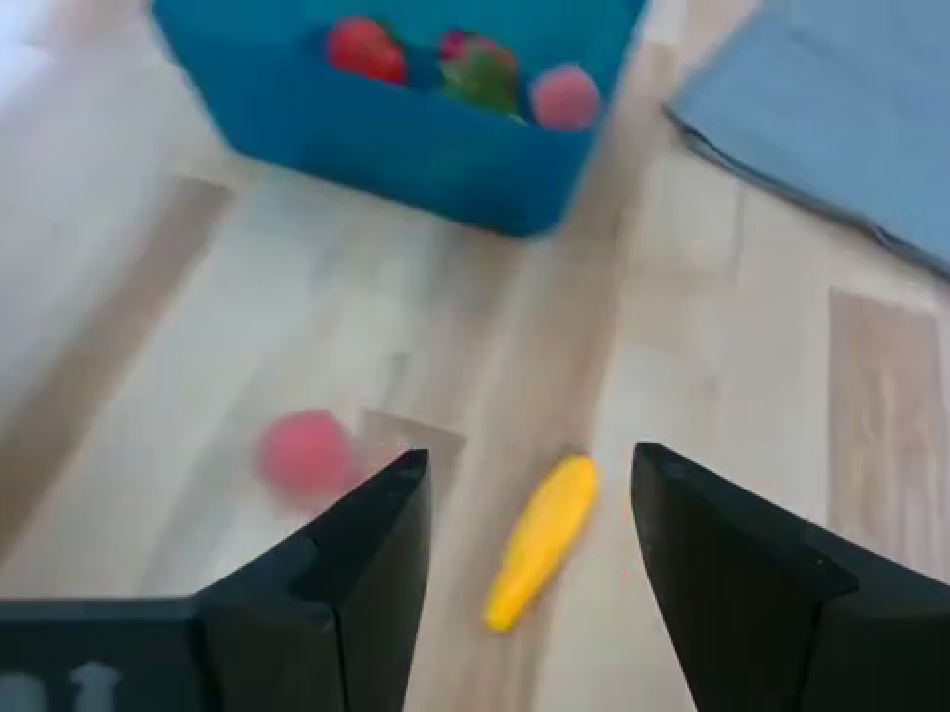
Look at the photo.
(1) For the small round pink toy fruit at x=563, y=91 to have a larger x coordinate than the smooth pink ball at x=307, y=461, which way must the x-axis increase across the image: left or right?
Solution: Right
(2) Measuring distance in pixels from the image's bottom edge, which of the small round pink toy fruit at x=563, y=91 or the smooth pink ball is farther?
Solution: The small round pink toy fruit
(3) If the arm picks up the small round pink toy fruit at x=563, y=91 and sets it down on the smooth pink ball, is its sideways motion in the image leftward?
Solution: Yes
